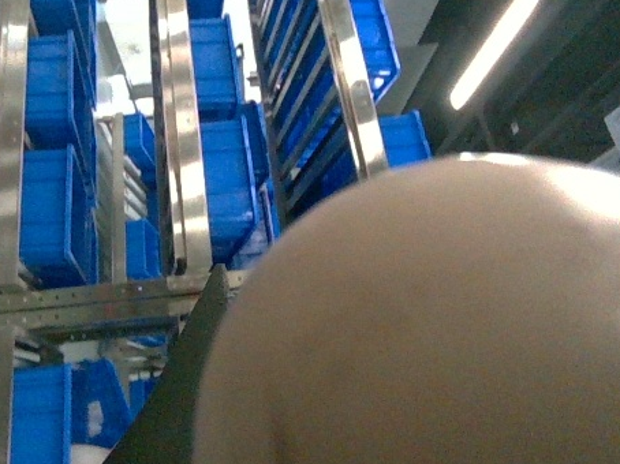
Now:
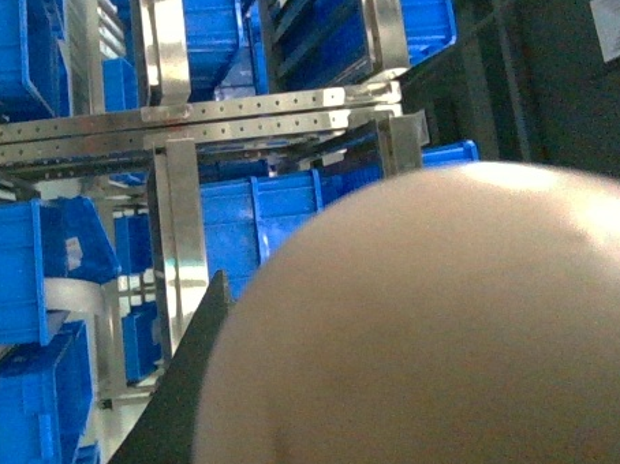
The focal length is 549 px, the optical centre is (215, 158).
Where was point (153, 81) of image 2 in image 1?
[179, 253]
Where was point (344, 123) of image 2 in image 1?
hidden
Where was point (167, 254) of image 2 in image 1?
hidden
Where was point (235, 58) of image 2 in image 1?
[251, 231]
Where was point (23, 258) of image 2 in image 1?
[52, 421]
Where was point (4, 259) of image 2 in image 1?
[34, 422]
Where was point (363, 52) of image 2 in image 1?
hidden
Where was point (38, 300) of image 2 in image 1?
out of view
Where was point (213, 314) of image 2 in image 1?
on the gripper
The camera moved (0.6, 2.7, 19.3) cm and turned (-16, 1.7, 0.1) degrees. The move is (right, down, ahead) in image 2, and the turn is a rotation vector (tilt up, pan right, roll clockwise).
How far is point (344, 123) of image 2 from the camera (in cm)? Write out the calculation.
Same point in image 1: hidden, so can't triangulate
Estimated depth ≈ 150.2 cm
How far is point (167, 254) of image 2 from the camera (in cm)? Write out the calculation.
Same point in image 1: hidden, so can't triangulate
Estimated depth ≈ 136.1 cm
